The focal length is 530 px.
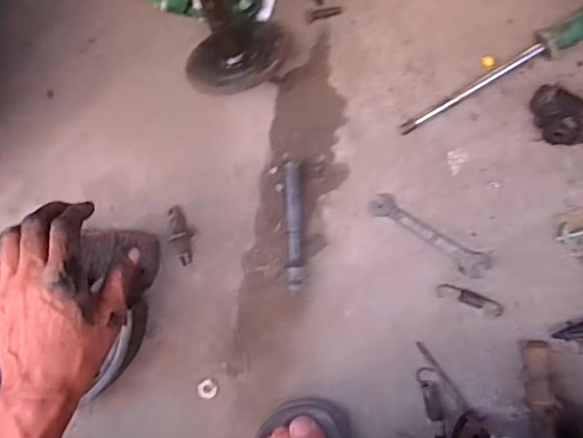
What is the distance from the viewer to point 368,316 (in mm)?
535

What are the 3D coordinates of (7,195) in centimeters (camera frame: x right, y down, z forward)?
(-29.6, -2.4, 55.2)

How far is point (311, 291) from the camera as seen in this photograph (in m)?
0.544

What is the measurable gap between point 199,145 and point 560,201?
0.367 m

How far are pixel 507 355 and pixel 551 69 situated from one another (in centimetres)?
28.9

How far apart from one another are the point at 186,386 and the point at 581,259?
42.5 centimetres

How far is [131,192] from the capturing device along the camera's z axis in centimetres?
54.9

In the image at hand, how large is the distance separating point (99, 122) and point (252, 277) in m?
0.224

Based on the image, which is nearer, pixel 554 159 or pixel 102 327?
pixel 102 327

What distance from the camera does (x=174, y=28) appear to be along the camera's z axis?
1.755ft

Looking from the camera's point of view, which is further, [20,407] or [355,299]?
[355,299]

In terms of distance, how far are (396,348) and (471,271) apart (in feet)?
0.356

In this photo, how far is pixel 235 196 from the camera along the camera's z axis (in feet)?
1.798

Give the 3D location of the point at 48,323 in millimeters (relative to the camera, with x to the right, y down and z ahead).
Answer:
(-181, 78, 390)

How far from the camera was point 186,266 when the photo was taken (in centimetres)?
54.8

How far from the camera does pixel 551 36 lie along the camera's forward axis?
1.606ft

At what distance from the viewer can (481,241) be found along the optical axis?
53.4 cm

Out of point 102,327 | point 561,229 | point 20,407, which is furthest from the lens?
point 561,229

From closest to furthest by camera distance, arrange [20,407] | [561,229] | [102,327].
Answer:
[20,407], [102,327], [561,229]

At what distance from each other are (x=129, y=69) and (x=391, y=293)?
1.151 feet

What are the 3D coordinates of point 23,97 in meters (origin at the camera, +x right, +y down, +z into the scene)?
(-0.276, -0.125, 0.549)

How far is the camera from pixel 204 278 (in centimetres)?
55.0

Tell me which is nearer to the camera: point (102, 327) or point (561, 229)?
point (102, 327)
